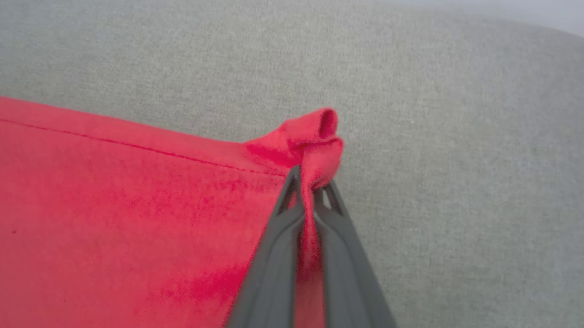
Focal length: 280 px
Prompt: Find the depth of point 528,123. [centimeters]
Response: 21.8 centimeters

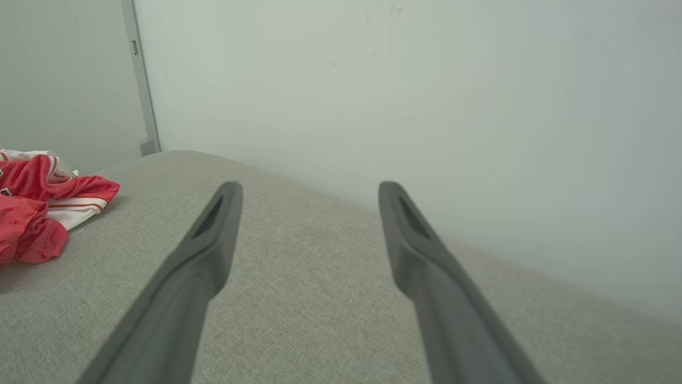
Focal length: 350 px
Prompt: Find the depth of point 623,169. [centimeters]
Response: 44.8 centimeters

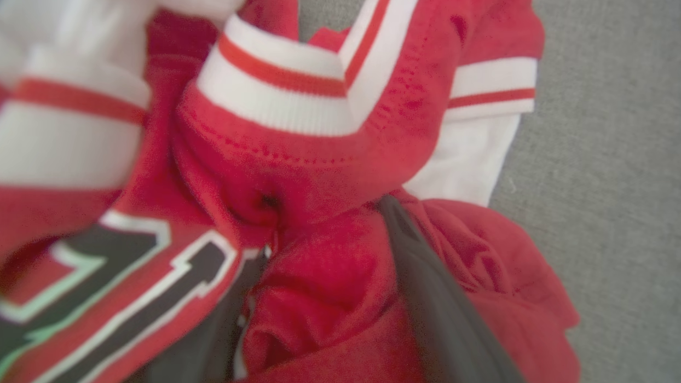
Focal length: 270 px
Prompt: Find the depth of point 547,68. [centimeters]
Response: 10.9 centimeters

